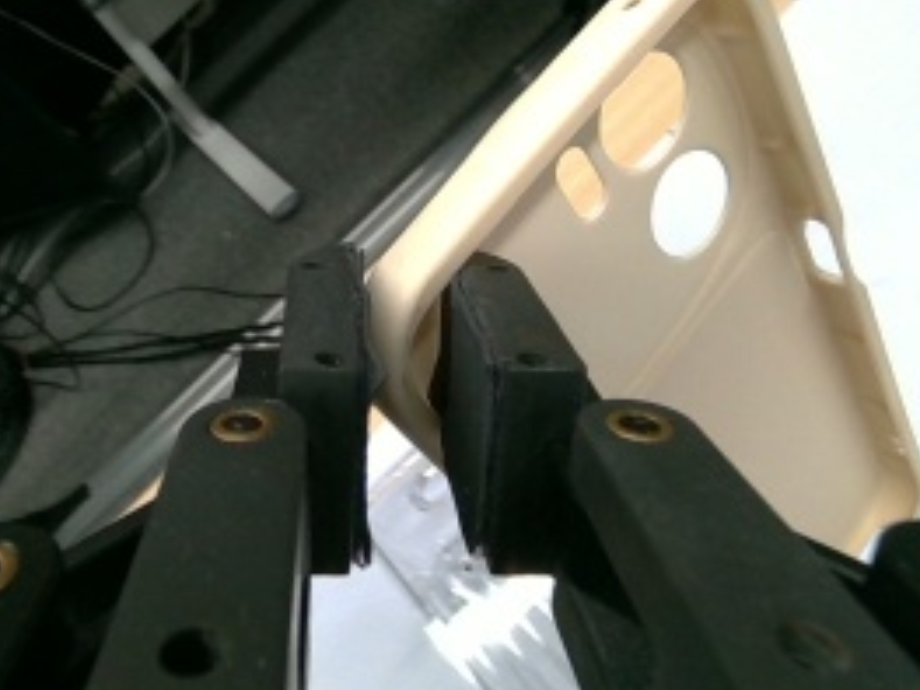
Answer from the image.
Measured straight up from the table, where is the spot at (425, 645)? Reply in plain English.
Its height is 0.0 centimetres.
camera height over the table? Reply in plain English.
It's 31.9 centimetres up.
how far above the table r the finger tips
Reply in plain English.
The drop is 23.0 centimetres.
